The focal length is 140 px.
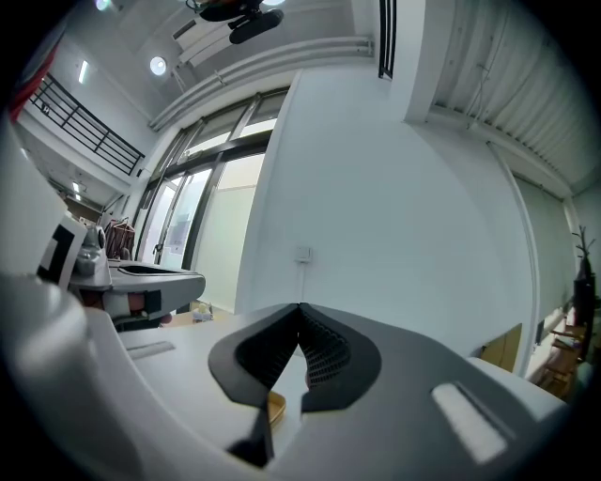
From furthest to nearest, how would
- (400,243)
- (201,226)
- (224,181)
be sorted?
(224,181)
(201,226)
(400,243)

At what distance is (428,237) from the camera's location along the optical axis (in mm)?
610

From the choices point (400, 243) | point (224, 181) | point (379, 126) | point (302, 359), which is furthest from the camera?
point (224, 181)

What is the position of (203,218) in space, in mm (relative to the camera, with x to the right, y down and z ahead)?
(-1146, -206, 1497)

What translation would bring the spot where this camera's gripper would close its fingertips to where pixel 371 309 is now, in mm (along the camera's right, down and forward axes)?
(348, 297, 480)

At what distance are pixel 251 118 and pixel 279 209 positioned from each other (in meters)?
2.39

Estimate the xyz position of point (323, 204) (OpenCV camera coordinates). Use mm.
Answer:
(139, -183, 806)

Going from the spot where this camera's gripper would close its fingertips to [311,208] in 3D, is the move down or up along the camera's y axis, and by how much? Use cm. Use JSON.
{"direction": "up", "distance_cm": 21.5}

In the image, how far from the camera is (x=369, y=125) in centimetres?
92.1

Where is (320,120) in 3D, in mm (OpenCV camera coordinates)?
(189, -1025, 1054)

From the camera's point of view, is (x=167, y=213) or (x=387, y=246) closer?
(x=387, y=246)

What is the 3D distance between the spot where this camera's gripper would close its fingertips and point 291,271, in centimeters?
64.4

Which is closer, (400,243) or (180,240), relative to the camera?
(400,243)

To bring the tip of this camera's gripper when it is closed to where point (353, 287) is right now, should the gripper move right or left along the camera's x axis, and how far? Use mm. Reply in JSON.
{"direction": "right", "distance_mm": 269}

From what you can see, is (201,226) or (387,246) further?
(201,226)

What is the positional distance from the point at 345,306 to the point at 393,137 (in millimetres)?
1220

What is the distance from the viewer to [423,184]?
2.268 ft

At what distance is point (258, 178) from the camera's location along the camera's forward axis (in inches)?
37.68

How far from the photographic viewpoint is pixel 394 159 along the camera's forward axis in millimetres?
784

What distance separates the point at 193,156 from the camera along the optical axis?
1.92m

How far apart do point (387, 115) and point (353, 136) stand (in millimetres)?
508

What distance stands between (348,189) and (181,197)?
2369mm

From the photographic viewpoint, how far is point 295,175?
91.6 cm

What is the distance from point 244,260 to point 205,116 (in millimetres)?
4493

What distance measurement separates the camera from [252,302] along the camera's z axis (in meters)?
0.73

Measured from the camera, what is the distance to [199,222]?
1464 millimetres

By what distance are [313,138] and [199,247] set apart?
1.60 metres
